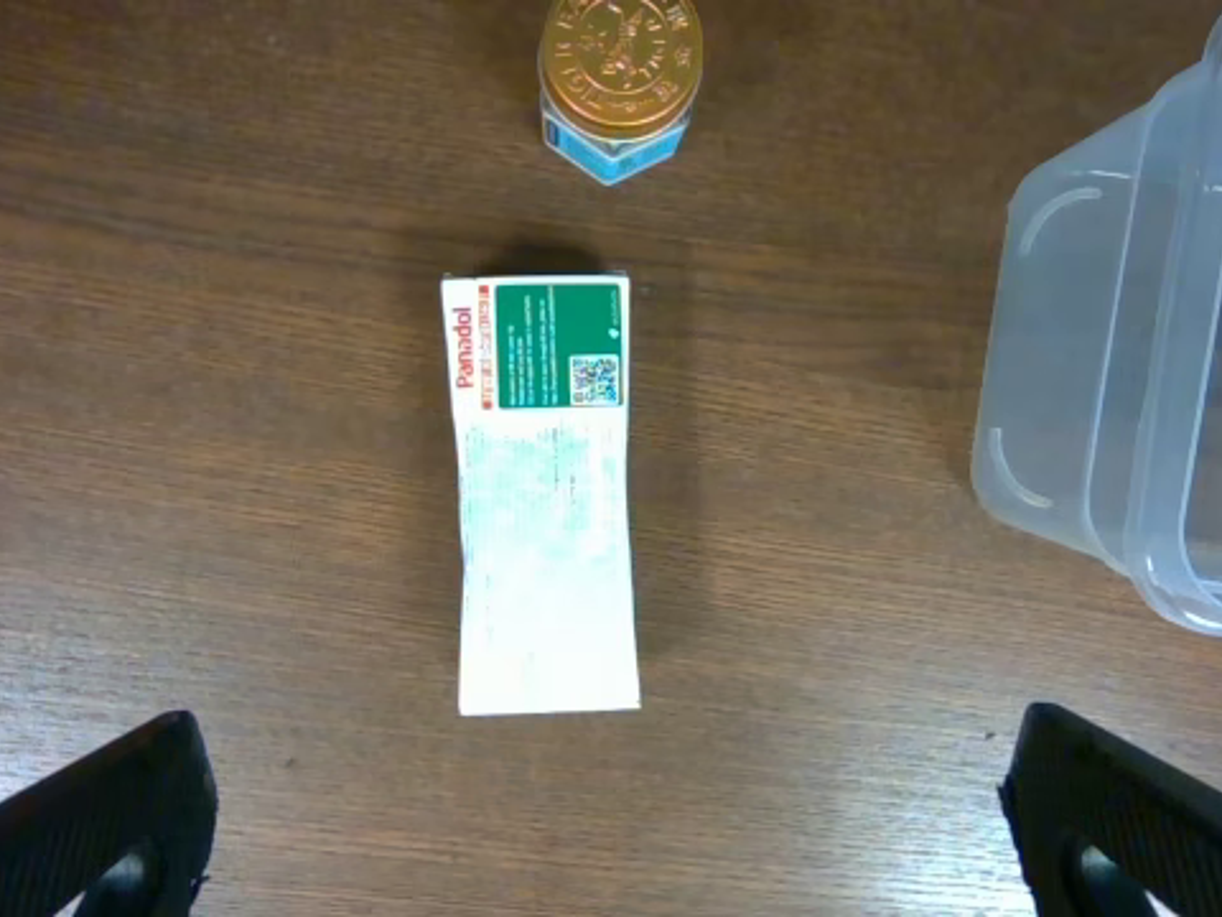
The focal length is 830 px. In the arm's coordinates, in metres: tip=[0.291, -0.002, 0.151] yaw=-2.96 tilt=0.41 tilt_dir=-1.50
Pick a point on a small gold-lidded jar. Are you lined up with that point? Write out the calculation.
Small gold-lidded jar: pixel (625, 49)
Going straight down, the gripper lands at: (592, 562)
Gap right in the picture: about 0.006 m
Gap up in the picture: about 0.127 m
Picture right, in the arm's axes = (cos(yaw), sin(yaw)) = (cos(-2.96), sin(-2.96)) = (-0.984, -0.181)
Picture up, in the arm's axes = (-sin(yaw), cos(yaw)) = (0.181, -0.984)
Move = gap right * picture right + gap up * picture up = 0.006 * (-0.984, -0.181) + 0.127 * (0.181, -0.984) = (0.017, -0.126) m
New position = tip + move = (0.291, -0.002) + (0.017, -0.126) = (0.308, -0.128) m
Length of the move = sqrt(0.017^2 + (-0.126)^2) = 0.127 m
Lined up (within 0.02 m)? 0.127 >= 0.02, so no
